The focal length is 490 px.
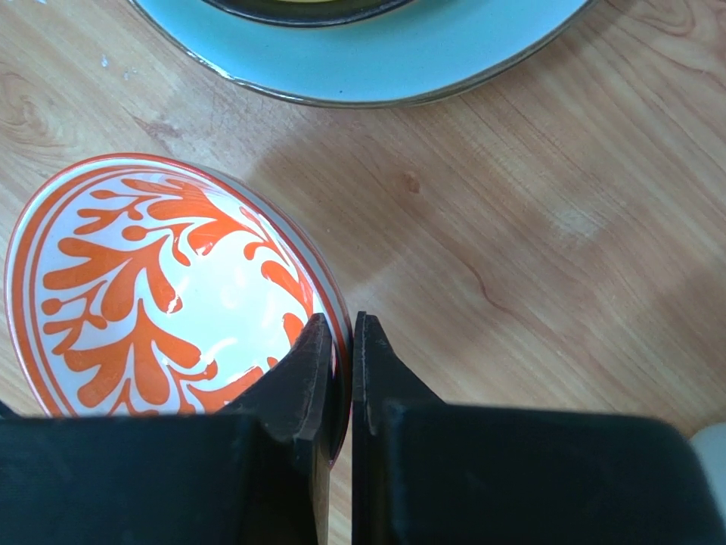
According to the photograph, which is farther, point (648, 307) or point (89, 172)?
point (648, 307)

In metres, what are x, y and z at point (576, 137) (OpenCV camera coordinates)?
(0.080, -0.051, 0.186)

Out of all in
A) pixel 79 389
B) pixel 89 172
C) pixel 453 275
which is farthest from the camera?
pixel 453 275

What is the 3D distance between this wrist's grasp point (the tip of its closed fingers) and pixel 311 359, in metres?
0.04

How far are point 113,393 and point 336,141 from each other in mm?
127

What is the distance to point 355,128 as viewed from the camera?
197 millimetres

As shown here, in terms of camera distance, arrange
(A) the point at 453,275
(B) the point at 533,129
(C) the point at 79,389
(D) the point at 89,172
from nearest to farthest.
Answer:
(D) the point at 89,172 < (C) the point at 79,389 < (B) the point at 533,129 < (A) the point at 453,275

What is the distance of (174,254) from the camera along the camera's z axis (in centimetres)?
16.8

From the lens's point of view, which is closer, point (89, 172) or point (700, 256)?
point (89, 172)

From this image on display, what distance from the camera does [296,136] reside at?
0.20 metres

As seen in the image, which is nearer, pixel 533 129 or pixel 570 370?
pixel 533 129

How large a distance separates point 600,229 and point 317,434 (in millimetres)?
164

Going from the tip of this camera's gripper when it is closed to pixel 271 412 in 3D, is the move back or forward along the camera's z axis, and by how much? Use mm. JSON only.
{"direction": "back", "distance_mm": 73}

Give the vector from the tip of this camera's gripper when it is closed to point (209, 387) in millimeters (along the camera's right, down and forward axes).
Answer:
(-49, 25, 27)

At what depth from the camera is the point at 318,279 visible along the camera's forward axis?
0.397 feet

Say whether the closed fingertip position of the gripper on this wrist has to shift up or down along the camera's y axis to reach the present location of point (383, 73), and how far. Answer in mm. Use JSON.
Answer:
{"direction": "up", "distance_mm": 80}

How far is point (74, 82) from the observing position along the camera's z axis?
0.21 m

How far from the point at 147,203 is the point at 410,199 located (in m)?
0.10

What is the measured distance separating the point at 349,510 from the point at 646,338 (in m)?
0.17

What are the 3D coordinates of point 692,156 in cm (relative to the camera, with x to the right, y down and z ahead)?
(12.0, -4.2, 18.2)

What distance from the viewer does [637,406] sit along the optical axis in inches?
8.60

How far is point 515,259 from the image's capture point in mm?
205

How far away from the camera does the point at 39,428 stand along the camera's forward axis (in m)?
0.03

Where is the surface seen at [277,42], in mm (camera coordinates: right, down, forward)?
(-28, -75, 156)

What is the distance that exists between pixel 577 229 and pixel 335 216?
9.8cm

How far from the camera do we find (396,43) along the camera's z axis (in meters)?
0.15
